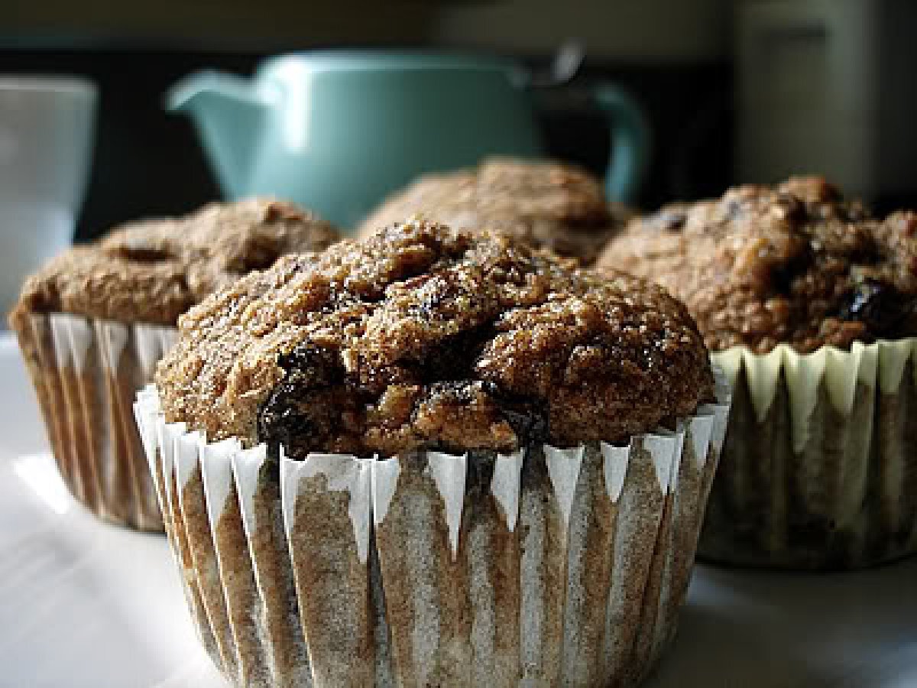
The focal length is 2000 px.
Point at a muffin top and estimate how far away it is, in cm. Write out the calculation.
Position in the image: (431, 352)
Edges: (160, 361), (701, 348)
Apparent size = √((701 - 160)² + (361 - 348)²) = 541 px
Physical size ≈ 7.8 cm
Distance = focal length × physical size / apparent size = 2000 × 7.8 / 541 = 28.8 cm
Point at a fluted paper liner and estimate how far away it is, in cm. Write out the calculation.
Position in the image: (95, 407)
Edges: (73, 316), (124, 524)
Apparent size = √((124 - 73)² + (524 - 316)²) = 214 px
Physical size ≈ 3.8 cm
Distance = focal length × physical size / apparent size = 2000 × 3.8 / 214 = 35.5 cm
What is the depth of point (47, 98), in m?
0.461
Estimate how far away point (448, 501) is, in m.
0.277
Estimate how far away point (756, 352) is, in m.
0.333
